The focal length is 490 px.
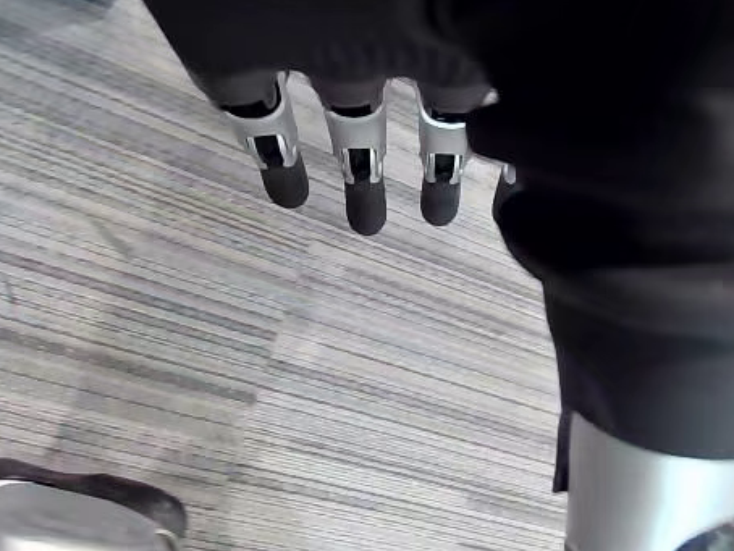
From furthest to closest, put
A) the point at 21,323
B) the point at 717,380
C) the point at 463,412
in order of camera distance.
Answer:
the point at 463,412, the point at 21,323, the point at 717,380

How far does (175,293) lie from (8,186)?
173 millimetres

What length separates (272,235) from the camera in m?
0.539

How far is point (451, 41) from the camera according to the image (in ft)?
0.217

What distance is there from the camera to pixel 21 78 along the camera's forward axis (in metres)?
0.513

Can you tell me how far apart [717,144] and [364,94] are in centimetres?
11.0

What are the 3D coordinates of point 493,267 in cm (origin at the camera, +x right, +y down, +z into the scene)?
(16.0, -0.9, 59.3)

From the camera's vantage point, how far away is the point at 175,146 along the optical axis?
1.744 feet

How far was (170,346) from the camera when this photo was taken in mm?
505

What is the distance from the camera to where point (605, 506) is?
66 millimetres

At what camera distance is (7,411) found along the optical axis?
0.474 meters

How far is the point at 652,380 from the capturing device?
2.02 inches

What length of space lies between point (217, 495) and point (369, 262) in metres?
0.280

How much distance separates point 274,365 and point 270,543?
175 millimetres

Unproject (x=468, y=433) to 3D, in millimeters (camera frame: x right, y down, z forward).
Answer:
(119, 186, 556)

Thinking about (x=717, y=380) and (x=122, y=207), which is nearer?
(x=717, y=380)

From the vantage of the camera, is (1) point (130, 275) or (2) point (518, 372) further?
(2) point (518, 372)

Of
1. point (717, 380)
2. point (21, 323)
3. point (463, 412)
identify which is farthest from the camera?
point (463, 412)

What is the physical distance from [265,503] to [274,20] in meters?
0.508

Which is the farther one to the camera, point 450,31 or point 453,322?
point 453,322

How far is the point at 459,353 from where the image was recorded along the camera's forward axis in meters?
0.568

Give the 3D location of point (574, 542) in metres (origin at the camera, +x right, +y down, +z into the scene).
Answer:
(0.033, 0.043, 0.074)

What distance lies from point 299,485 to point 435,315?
232mm
